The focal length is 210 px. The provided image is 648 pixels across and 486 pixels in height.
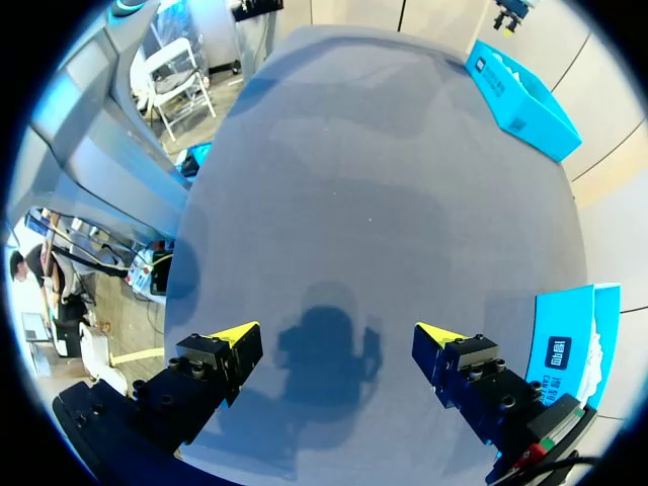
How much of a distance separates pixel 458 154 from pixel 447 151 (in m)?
0.025

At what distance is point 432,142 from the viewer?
331 mm

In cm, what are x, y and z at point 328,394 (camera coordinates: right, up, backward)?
(-1.3, -19.1, -23.3)

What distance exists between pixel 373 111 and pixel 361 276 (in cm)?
31.1

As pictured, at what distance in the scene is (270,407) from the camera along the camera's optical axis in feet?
0.738

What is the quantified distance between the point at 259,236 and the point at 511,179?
492 mm

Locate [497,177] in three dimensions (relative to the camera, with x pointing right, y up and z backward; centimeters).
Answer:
(31.6, 14.1, -31.9)

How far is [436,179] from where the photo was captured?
12.21 inches

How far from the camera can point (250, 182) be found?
0.996ft

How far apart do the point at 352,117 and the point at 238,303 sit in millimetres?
363

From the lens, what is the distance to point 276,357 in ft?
0.801

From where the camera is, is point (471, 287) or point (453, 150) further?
point (453, 150)

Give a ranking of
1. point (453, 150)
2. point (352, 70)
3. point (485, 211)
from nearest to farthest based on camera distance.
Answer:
point (485, 211) < point (453, 150) < point (352, 70)

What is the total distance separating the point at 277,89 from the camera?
365 millimetres

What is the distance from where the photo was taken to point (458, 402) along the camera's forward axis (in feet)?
0.183

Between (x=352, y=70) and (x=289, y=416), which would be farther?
(x=352, y=70)

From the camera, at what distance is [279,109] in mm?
345

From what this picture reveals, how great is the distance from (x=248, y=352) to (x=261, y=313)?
0.581 ft

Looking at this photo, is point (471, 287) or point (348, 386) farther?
point (471, 287)

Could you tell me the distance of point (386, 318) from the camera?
259 millimetres

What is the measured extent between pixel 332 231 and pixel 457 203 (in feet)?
0.677

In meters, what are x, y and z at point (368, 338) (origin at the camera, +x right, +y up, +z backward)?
(0.038, -0.114, -0.253)

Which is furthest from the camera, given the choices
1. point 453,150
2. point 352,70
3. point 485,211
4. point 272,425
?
point 352,70
